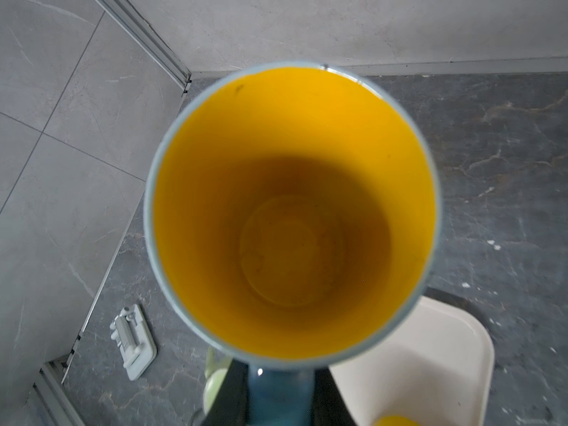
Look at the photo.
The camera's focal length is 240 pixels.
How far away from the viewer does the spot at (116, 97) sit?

About 21.2 inches.

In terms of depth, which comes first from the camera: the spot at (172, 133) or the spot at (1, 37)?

The spot at (172, 133).

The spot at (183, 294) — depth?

About 2.5 inches.

